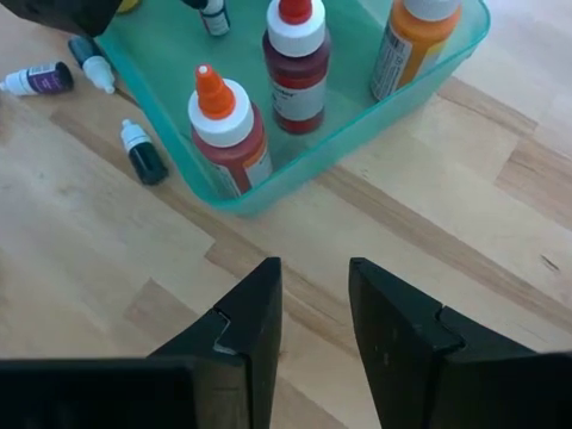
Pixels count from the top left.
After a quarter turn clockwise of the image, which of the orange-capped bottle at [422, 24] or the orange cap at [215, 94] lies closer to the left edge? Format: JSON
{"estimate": "the orange cap"}
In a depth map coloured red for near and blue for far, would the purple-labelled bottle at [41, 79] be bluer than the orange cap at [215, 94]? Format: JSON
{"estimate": "yes"}
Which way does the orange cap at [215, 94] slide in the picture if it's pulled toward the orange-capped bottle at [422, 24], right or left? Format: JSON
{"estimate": "right"}
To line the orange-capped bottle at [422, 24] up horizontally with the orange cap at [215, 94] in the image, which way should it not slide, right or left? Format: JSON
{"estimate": "right"}
